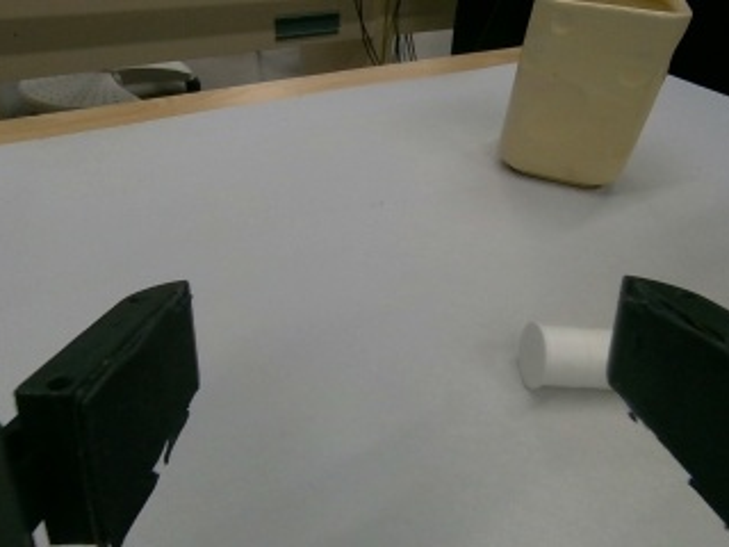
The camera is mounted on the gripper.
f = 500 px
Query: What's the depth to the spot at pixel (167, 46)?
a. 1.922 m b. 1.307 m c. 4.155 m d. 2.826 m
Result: b
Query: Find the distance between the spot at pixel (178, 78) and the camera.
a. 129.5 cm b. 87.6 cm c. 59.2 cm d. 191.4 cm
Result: d
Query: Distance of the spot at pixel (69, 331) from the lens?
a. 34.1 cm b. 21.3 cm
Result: b
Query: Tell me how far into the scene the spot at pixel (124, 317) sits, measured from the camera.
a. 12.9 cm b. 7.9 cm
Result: b
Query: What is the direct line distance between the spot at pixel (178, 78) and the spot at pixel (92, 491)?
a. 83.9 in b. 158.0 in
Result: a
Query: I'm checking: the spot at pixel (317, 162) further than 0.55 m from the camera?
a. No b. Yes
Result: a
